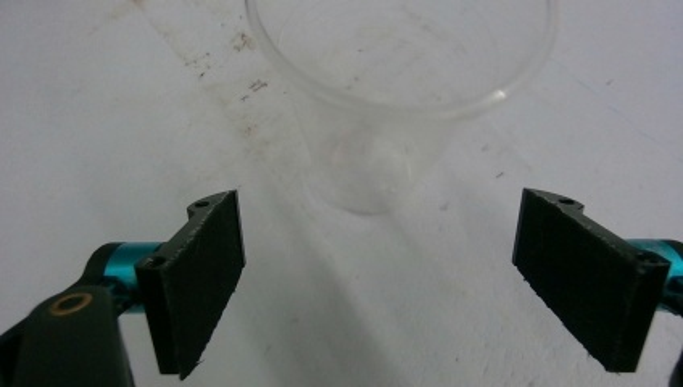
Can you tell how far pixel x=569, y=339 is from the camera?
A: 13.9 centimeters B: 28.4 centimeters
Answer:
A
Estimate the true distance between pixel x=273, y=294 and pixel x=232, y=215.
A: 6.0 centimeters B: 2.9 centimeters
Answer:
A
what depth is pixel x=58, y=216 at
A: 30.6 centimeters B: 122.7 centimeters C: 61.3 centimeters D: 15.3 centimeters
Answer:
D
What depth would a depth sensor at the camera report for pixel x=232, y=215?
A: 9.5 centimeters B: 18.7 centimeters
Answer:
A
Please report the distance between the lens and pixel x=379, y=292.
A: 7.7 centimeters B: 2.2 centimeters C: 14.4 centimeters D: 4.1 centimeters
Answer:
C
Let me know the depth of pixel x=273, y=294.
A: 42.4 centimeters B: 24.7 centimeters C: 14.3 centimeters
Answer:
C
